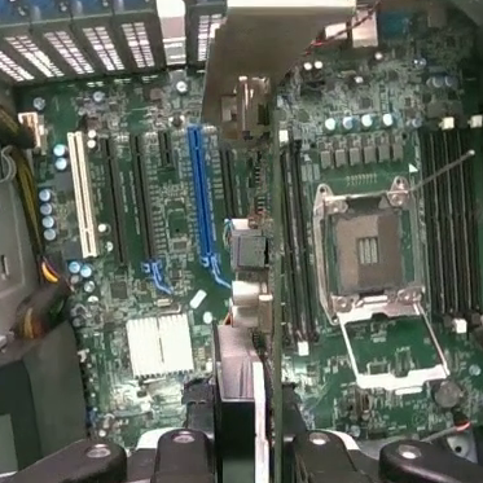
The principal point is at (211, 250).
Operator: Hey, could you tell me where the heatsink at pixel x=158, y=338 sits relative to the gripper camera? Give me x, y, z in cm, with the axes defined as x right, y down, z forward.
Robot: (-3.8, 6.3, 36.9)
